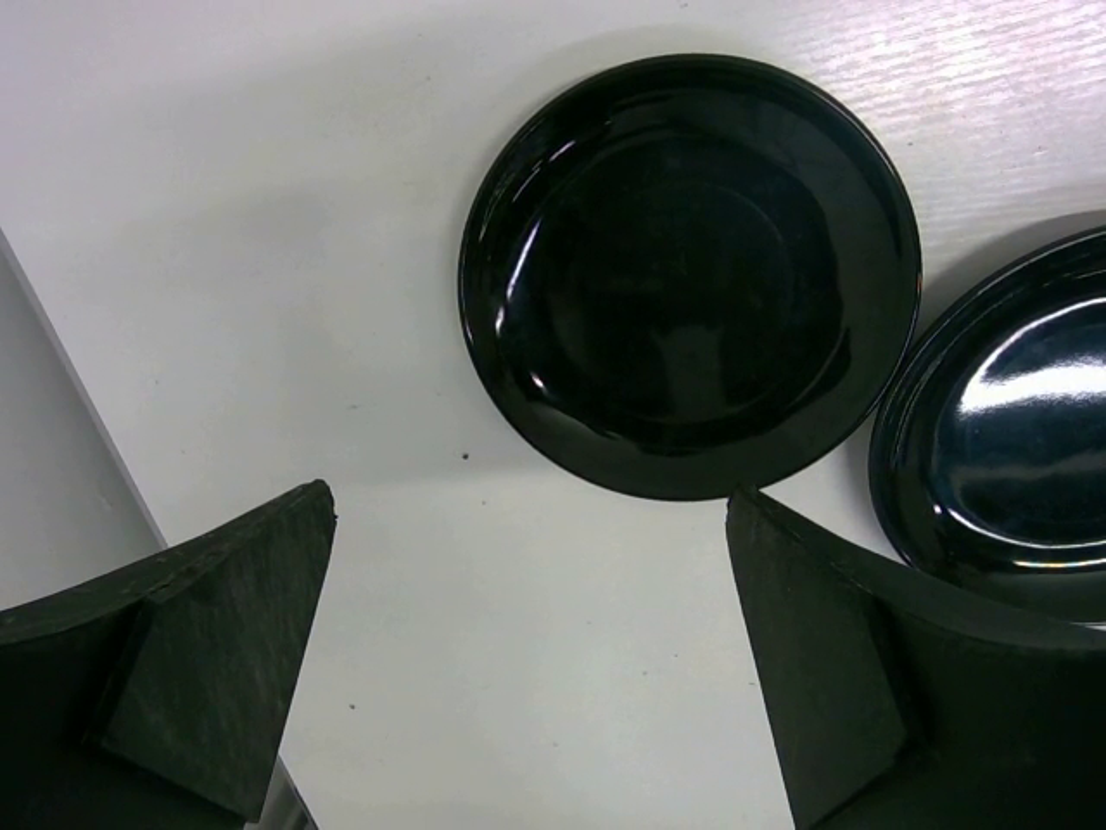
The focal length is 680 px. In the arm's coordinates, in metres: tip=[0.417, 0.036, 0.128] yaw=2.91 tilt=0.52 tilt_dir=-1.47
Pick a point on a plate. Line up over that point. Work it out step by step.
Plate: pixel (693, 260)
Going straight down, the gripper lands at: (595, 355)
Error right in the picture ≈ 0.034 m
Error up in the picture ≈ 0.036 m
Picture right, in the arm's axes = (cos(yaw), sin(yaw)) = (cos(2.91), sin(2.91)) = (-0.973, 0.230)
Picture up, in the arm's axes = (-sin(yaw), cos(yaw)) = (-0.230, -0.973)
Move = error right × picture right + error up × picture up = 0.034 × (-0.973, 0.230) + 0.036 × (-0.230, -0.973) = (-0.041, -0.027) m
Target = tip + move = (0.417, 0.036) + (-0.041, -0.027) = (0.376, 0.009) m
Distance to move = √((-0.041)² + (-0.027)²) = 0.049 m
Lined up to begin with (within 0.02 m)? 0.049 ≥ 0.02, so no
